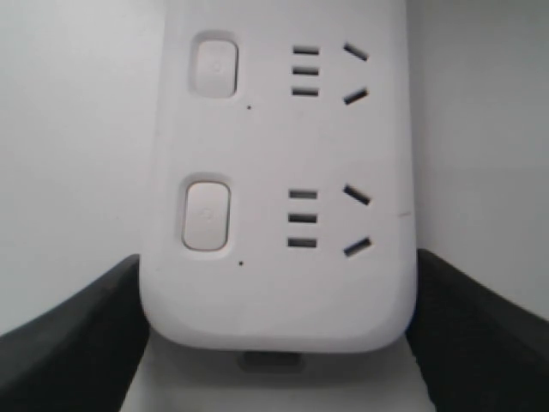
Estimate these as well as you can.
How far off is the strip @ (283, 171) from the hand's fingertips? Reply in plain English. The separation between the fingertips and the strip @ (283, 171) measures 0.038 m.
